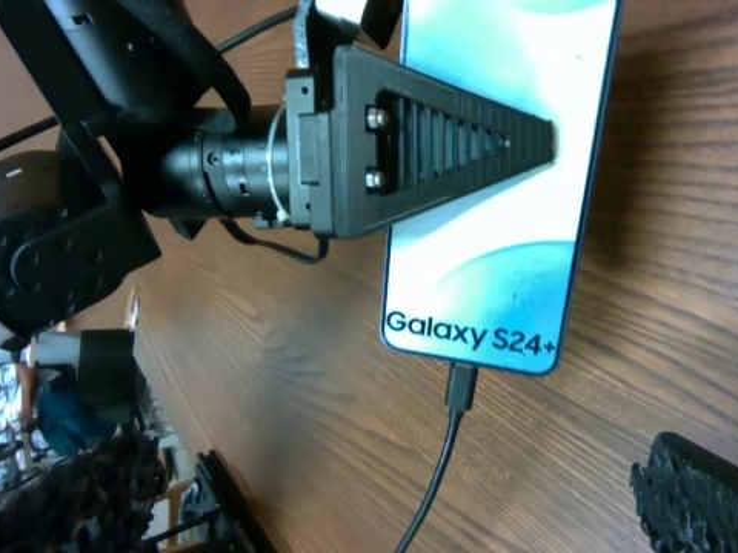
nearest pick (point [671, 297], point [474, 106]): point [474, 106]
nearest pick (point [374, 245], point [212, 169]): point [212, 169]
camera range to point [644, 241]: 22.1 centimeters
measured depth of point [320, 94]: 19.6 centimeters
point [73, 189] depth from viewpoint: 23.4 centimeters
